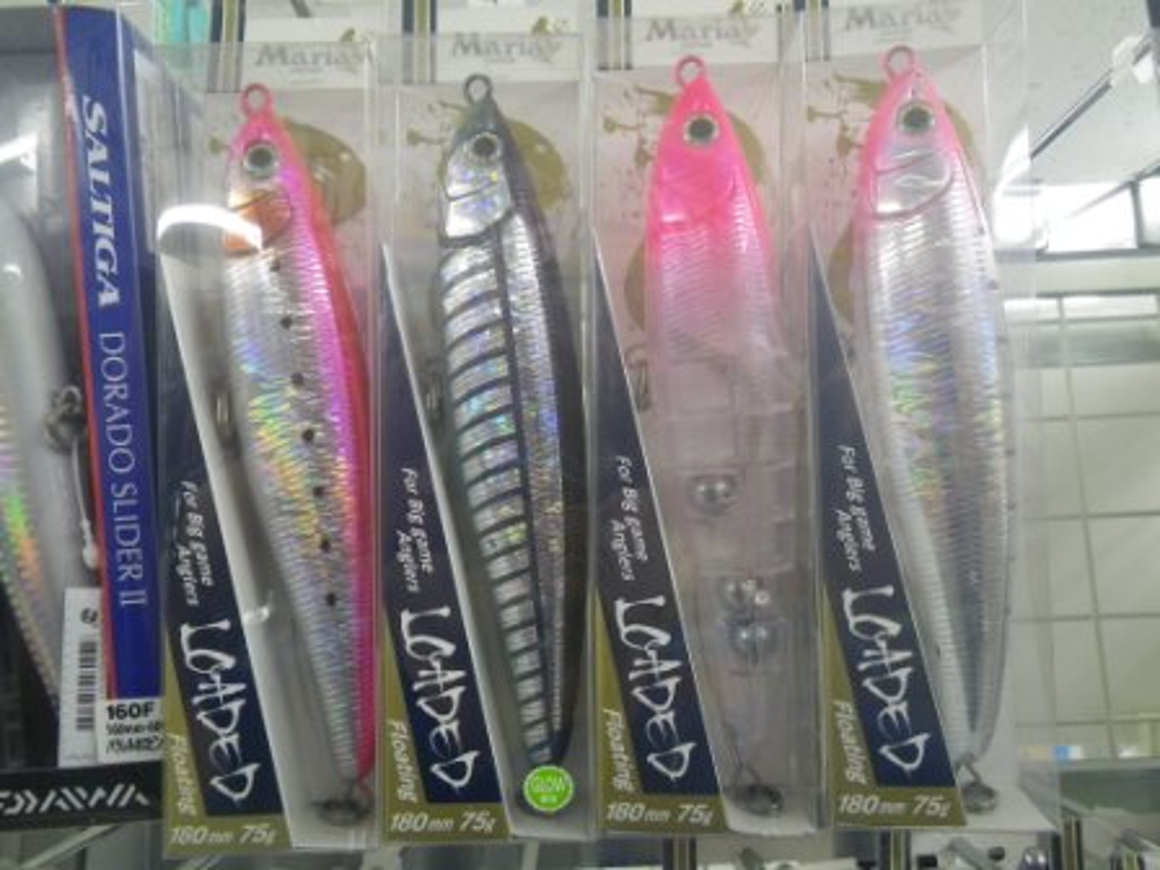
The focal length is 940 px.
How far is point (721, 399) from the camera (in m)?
0.23
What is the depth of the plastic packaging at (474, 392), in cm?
25.2
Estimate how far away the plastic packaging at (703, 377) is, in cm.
24.8
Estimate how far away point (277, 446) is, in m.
0.23
